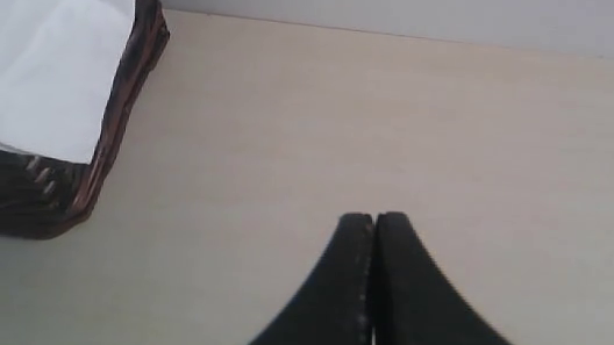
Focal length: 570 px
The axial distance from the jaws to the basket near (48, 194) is 222mm.
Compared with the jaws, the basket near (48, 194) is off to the left.
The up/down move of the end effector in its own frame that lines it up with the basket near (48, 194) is 112mm down.
